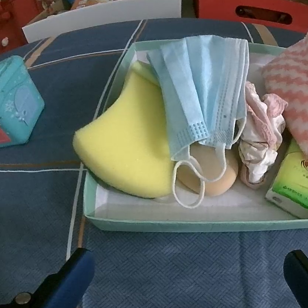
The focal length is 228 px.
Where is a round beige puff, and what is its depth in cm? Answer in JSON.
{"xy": [215, 174], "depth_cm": 16.5}
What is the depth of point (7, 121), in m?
0.18
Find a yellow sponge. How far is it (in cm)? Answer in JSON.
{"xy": [126, 143], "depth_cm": 14.8}
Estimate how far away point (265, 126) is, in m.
0.15
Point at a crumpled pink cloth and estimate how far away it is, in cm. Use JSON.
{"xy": [259, 133], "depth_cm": 15.4}
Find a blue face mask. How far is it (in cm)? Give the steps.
Position in the image: (203, 93)
Endpoints: (167, 126), (246, 112)
Apparent size = sqrt((246 - 167)^2 + (126 - 112)^2) = 80 px
Physical size ≈ 5.4 cm
Distance = focal length * physical size / apparent size = 228 * 5.4 / 80 = 15.4 cm
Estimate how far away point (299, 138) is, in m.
0.17
